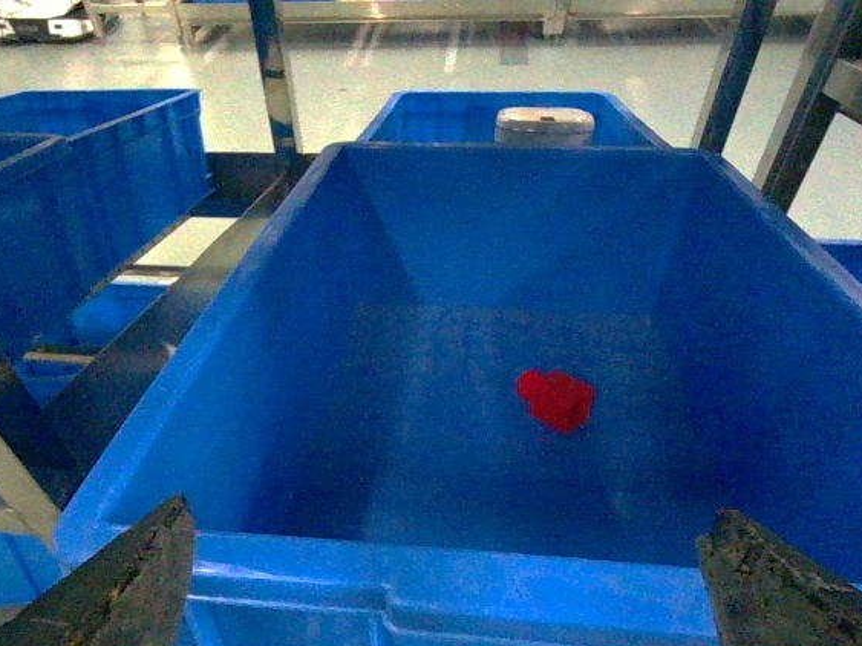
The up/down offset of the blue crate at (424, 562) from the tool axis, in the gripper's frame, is 7.4 cm down.
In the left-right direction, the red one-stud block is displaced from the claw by 11.9 cm right.
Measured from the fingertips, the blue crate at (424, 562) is 9.5 cm away.
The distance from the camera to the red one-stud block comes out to 48.1 cm.
